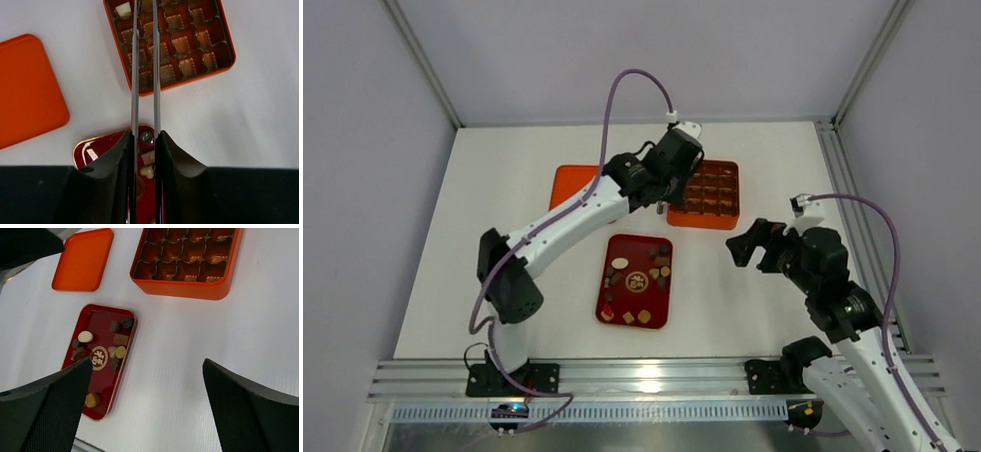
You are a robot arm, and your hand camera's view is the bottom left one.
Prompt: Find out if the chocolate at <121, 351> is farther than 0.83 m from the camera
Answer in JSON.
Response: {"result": false}

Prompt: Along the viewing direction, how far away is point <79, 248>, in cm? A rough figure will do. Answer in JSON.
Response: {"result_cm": 54}

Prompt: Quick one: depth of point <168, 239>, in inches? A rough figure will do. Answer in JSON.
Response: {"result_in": 14}

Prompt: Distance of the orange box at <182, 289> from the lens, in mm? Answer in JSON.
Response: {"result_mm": 322}

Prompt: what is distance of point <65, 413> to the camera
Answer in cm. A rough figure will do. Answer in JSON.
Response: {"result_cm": 10}

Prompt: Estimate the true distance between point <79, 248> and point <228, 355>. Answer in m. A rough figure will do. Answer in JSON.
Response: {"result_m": 0.51}

